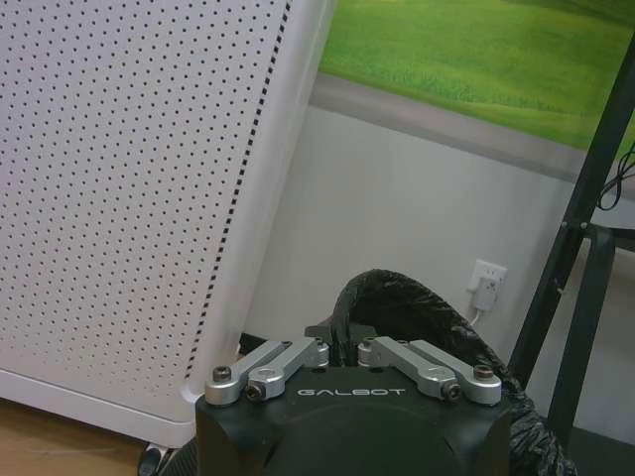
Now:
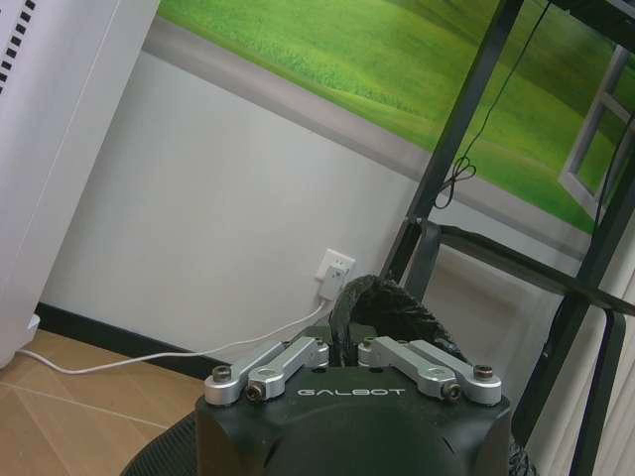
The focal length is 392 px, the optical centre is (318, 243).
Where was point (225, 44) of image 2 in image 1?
[362, 80]
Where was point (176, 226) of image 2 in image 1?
[333, 253]
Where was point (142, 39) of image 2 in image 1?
[308, 96]
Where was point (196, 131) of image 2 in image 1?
[344, 164]
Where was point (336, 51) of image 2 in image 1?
[469, 64]
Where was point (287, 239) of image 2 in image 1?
[436, 254]
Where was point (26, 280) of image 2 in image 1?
[240, 316]
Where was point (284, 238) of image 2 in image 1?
[433, 254]
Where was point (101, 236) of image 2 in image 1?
[271, 268]
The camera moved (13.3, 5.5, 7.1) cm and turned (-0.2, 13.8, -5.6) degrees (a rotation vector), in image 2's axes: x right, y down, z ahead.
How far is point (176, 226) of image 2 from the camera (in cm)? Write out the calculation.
Same point in image 1: (333, 253)
Lens distortion: small
Corrected for the turn = (333, 253) rotated by (0.2, -13.8, 5.6) degrees = (237, 249)
Disparity in x = 237 − 176 = 61 px
Pixels from centre = 237 − 318 = -81 px
Depth = (focal length × move right − pixels from centre × move ahead) ÷ disparity = (392 × 13.3 − (-81) × 7.1) ÷ 61 = (5213.6 − (-575.1)) ÷ 61 = 5788.7 ÷ 61 = 94.9 cm
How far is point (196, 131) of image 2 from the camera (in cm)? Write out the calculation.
Same point in image 1: (344, 164)
Lens distortion: small
Corrected for the turn = (344, 164) rotated by (0.2, -13.8, 5.6) degrees = (257, 160)
Disparity in x = 257 − 196 = 61 px
Pixels from centre = 257 − 318 = -61 px
Depth = (focal length × move right − pixels from centre × move ahead) ÷ disparity = (392 × 13.3 − (-61) × 7.1) ÷ 61 = (5213.6 − (-433.1)) ÷ 61 = 5646.7 ÷ 61 = 92.6 cm
